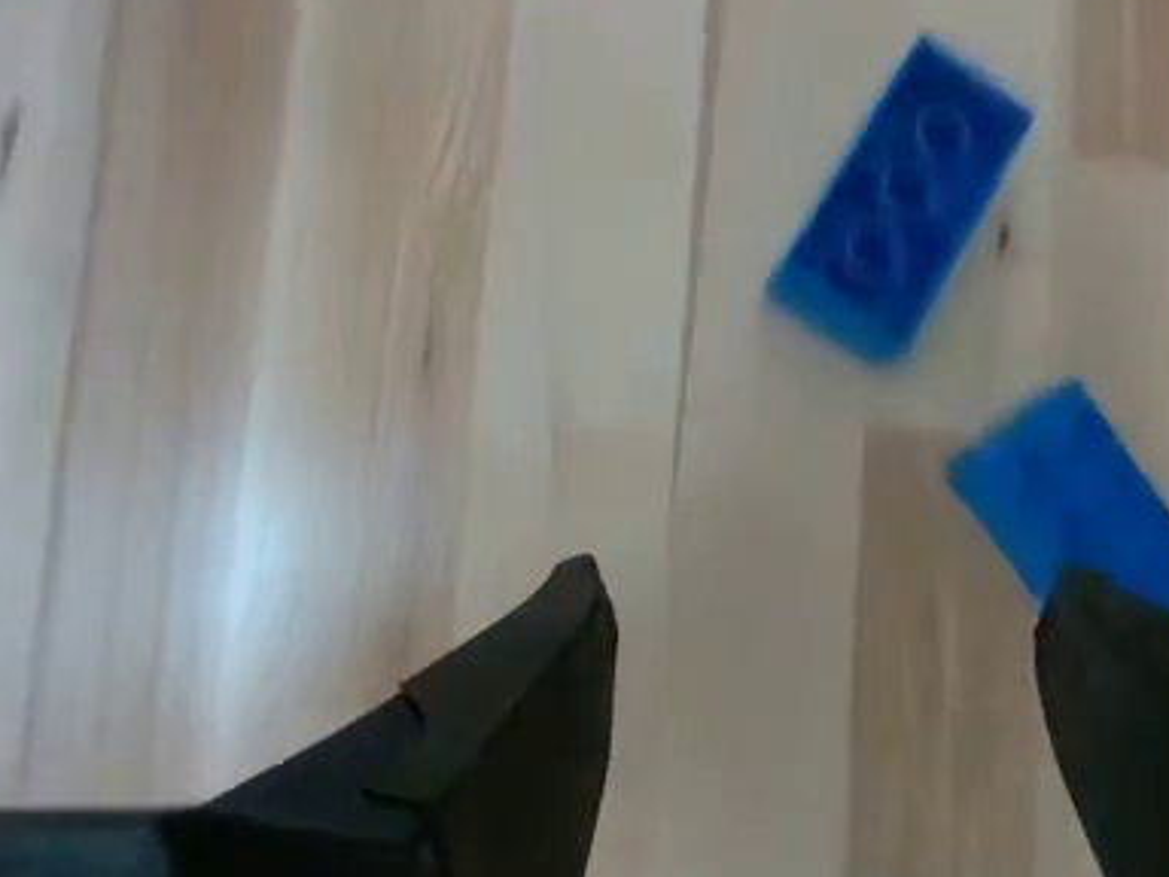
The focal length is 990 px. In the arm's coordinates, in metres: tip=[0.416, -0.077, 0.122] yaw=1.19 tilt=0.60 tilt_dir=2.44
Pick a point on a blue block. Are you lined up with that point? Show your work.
Blue block: at (860, 278)
Going straight down, the gripper lands at: (675, 638)
Error right in the image ≈ 0.034 m
Error up in the image ≈ 0.074 m
Image right, in the arm's axes = (cos(yaw), sin(yaw)) = (cos(1.19), sin(1.19)) = (0.372, 0.928)
Image up, in the arm's axes = (-sin(yaw), cos(yaw)) = (-0.928, 0.372)
Move = error right * image right + error up * image up = 0.034 * (0.372, 0.928) + 0.074 * (-0.928, 0.372) = (-0.056, 0.059) m
New position = tip + move = (0.416, -0.077) + (-0.056, 0.059) = (0.360, -0.018) m
Distance to move = sqrt((-0.056)^2 + 0.059^2) = 0.081 m
Lined up (within 0.02 m)? 0.081 >= 0.02, so no
